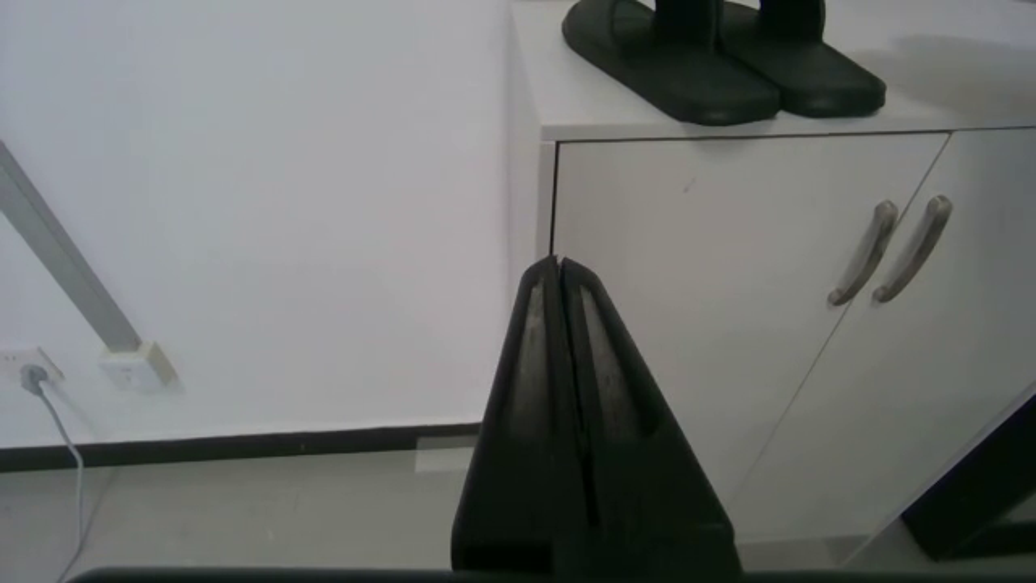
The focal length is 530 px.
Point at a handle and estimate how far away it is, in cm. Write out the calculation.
Pixel: (941, 208)
Edges: (884, 302), (947, 199)
Apparent span = √((947 - 884)² + (302 - 199)²) = 121 px
Real span ≈ 8.4 cm
Distance = focal length · real span / apparent span = 530 · 8.4 / 121 = 36.8 cm
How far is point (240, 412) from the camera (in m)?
0.833
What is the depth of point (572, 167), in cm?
29.6
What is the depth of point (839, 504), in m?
0.647
